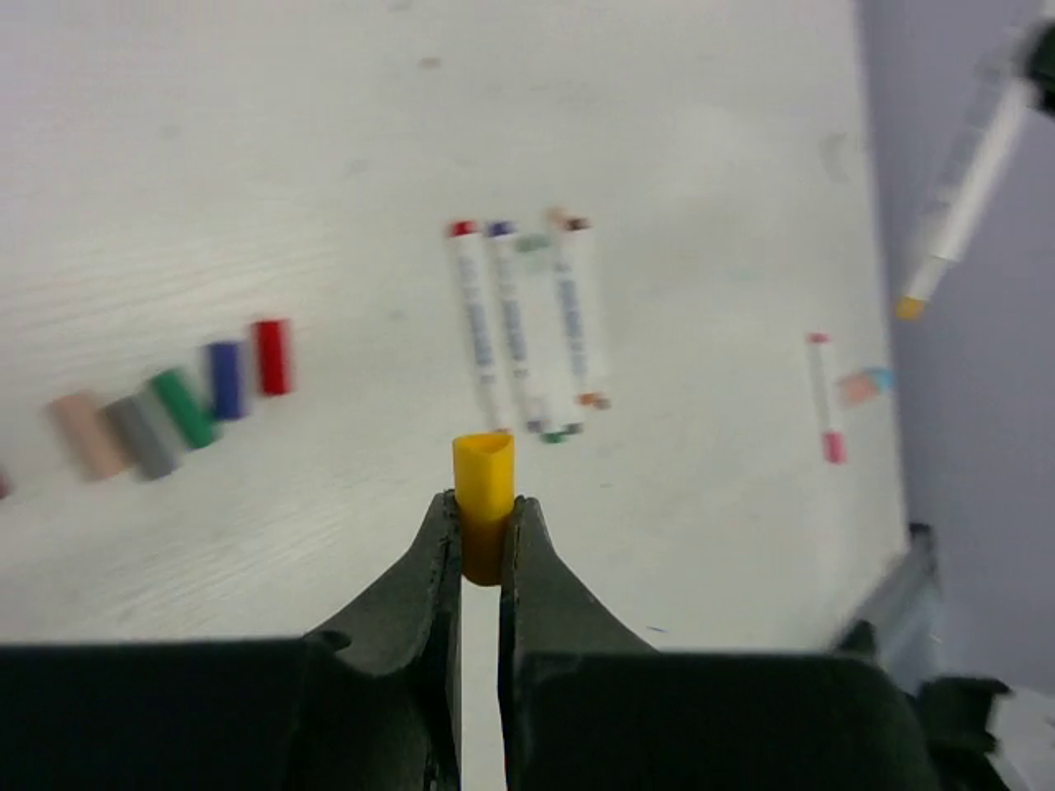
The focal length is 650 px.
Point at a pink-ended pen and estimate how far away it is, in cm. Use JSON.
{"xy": [826, 386], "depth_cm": 58.5}
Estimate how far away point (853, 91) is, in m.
0.625
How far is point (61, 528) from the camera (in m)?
0.216
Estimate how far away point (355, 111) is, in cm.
28.4
